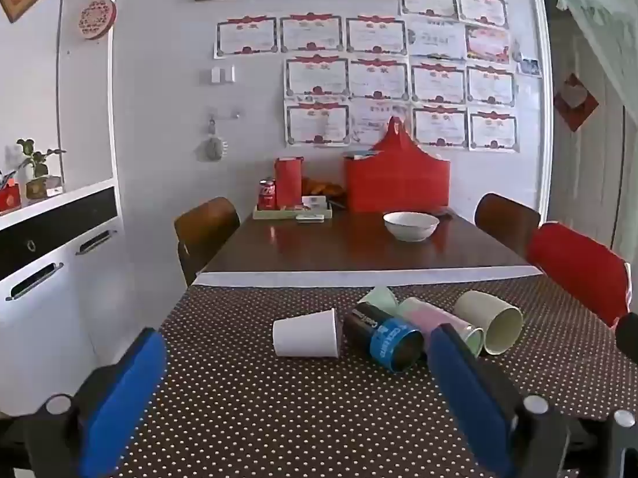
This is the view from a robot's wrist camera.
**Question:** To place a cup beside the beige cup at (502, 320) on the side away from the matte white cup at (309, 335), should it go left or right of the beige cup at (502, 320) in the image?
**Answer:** Right

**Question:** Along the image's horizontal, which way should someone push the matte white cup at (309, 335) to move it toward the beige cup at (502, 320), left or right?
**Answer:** Right

